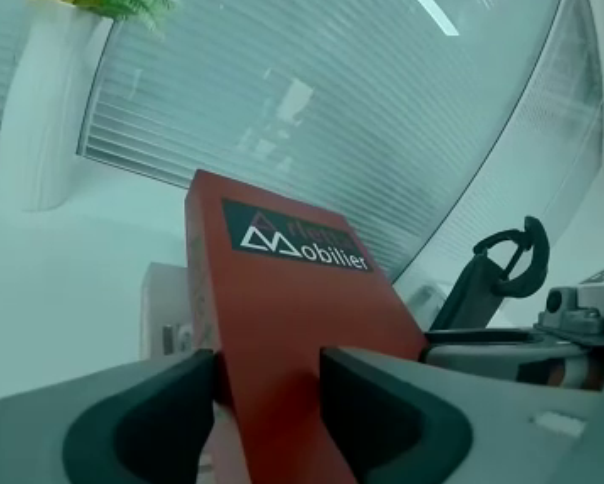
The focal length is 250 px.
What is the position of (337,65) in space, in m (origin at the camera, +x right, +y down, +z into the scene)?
(0.082, -0.356, 0.456)

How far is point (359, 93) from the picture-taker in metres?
0.511

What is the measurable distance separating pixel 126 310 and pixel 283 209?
0.176 m

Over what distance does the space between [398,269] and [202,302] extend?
0.931m

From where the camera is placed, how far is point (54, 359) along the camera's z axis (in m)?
0.127

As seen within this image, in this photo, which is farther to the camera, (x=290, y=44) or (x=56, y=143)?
(x=290, y=44)

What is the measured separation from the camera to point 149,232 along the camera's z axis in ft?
0.989

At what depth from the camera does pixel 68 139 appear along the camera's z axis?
20.1cm

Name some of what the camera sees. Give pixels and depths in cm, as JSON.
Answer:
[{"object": "pale book", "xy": [164, 310], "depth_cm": 18.5}]

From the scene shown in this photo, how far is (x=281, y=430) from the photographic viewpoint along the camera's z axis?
0.086m

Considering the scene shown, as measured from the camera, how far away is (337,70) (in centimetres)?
46.2

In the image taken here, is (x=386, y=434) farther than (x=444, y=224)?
No

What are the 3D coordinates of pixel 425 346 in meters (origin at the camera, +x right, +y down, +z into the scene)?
(0.084, 0.069, 0.161)

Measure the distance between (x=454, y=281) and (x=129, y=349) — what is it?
4.525 feet

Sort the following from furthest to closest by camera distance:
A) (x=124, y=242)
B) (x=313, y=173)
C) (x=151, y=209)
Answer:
1. (x=313, y=173)
2. (x=151, y=209)
3. (x=124, y=242)

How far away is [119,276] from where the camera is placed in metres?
0.222

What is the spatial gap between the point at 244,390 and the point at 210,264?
0.056 m

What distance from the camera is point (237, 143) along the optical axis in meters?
0.478
